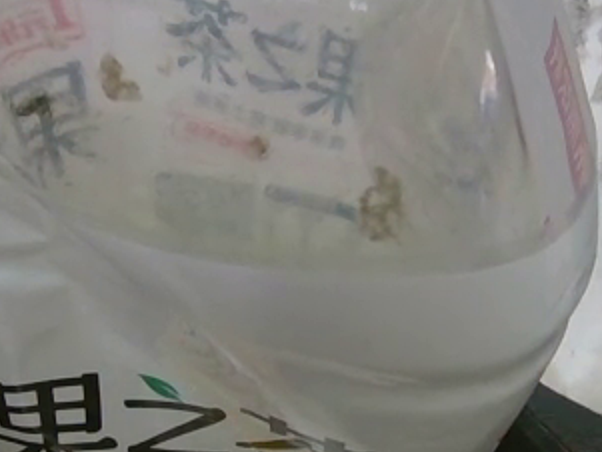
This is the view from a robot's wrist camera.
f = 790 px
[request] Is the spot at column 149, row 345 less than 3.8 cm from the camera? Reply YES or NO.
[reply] NO
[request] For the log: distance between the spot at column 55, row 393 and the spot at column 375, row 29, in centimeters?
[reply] 5.1 cm
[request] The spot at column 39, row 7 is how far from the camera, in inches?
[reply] 2.8 in
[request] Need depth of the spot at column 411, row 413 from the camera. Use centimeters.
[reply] 8.1 cm
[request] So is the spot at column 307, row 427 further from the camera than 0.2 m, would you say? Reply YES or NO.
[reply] NO
